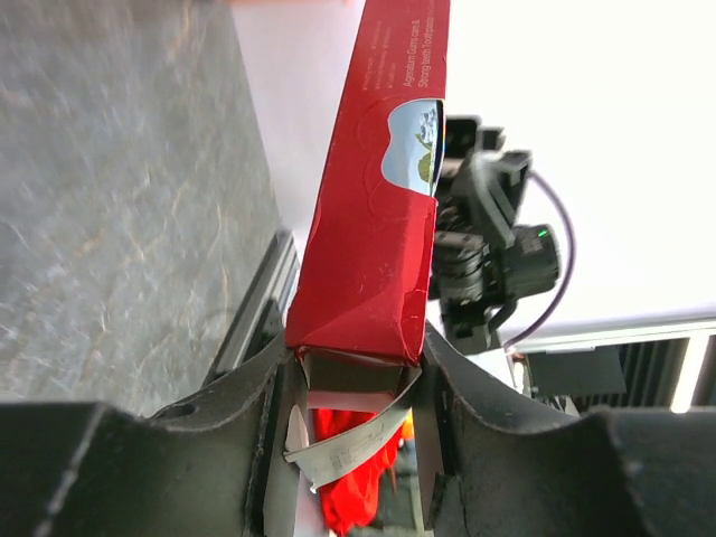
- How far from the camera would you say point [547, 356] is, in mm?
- around 1012 millimeters
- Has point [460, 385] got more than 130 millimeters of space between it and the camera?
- no
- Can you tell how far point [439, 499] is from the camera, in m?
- around 0.080 meters
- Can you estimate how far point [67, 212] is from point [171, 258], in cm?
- around 11.7 centimeters
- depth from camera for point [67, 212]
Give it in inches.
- around 10.0 inches
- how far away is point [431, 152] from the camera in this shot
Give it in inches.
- around 5.7 inches
